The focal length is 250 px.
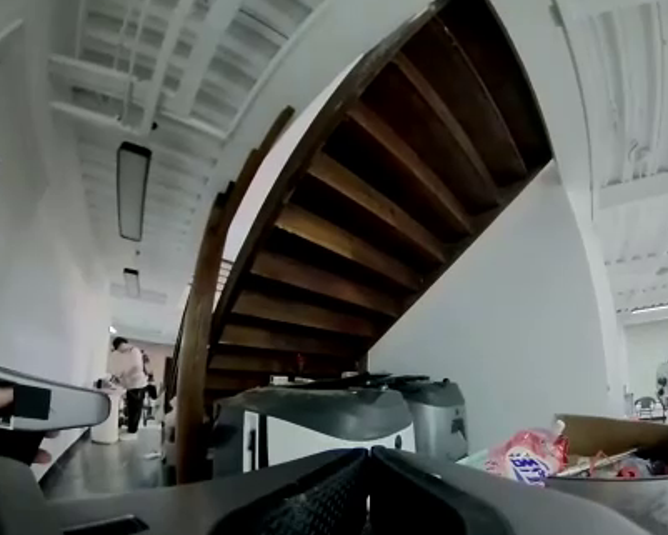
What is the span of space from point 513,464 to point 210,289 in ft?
6.293

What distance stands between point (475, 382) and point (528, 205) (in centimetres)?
139.7

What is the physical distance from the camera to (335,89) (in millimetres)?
1166

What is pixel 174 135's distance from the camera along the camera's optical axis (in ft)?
6.036

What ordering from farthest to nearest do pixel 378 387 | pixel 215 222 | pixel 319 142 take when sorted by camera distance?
pixel 215 222 > pixel 319 142 > pixel 378 387

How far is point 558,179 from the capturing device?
1.459 meters

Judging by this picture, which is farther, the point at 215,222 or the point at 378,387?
the point at 215,222

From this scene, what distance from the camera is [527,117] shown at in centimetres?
132.4

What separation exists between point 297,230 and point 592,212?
261.2 cm

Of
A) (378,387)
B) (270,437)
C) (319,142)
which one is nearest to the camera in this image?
(270,437)

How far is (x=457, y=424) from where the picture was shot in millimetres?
1136

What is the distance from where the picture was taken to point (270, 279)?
147.9 cm

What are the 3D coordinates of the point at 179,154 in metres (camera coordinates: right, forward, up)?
(-1.333, 2.020, 1.001)

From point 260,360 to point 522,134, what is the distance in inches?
105.74

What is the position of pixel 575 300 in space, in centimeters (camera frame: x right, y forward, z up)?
(152.8, 117.4, -14.8)

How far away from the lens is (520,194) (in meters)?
1.648

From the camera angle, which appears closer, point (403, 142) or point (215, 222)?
point (403, 142)

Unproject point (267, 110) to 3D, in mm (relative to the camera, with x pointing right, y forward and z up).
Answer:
(-400, 1405, 917)

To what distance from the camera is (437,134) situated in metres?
1.290

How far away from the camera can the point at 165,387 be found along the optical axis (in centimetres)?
295.8

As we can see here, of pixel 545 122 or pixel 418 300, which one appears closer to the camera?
pixel 545 122

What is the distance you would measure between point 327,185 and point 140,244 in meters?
3.265

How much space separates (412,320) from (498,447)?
167.8 cm
